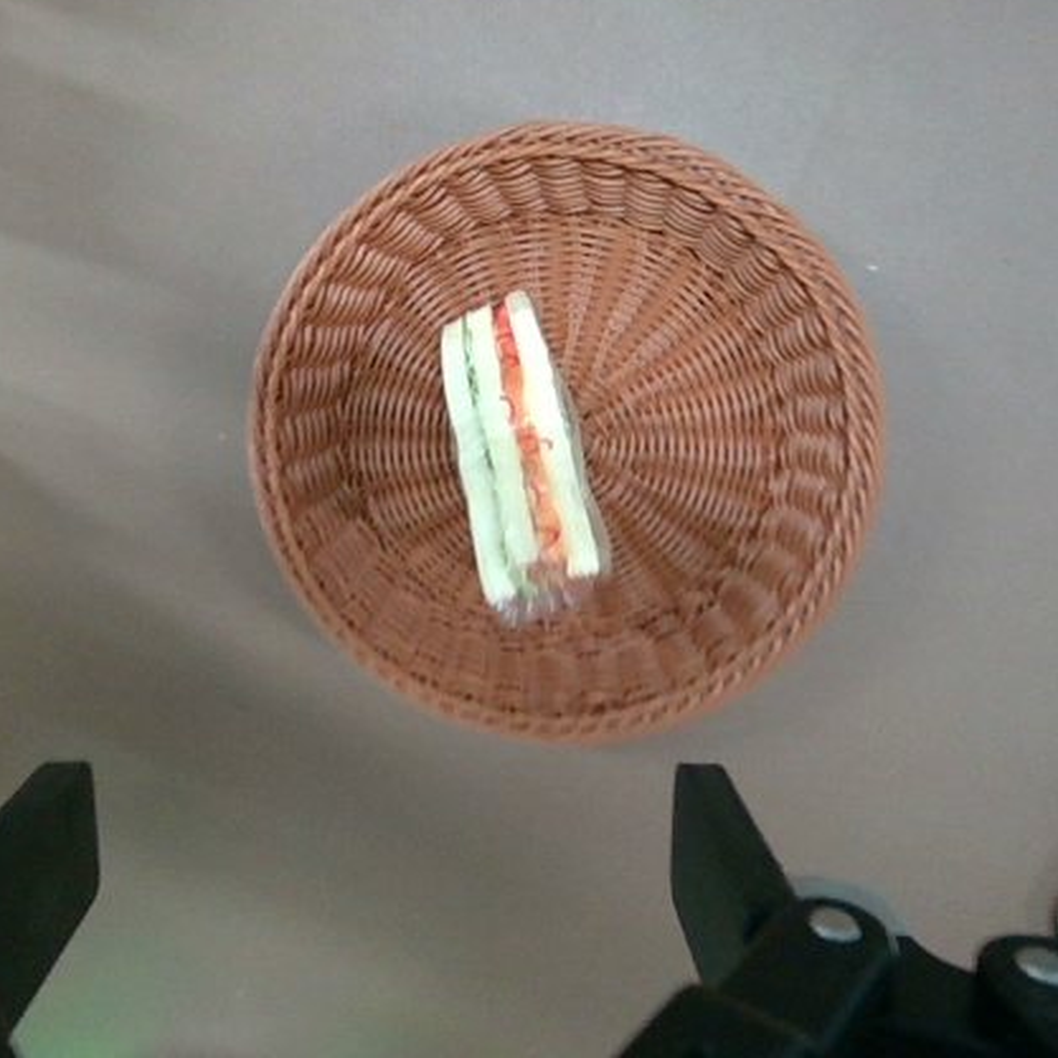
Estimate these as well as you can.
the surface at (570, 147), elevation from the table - 2.0 in.
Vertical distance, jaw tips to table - 14.0 in.
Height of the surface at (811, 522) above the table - 1.6 in.
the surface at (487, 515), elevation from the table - 4.2 in.
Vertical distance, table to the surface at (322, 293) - 1.7 in.
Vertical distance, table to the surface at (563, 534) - 4.6 in.
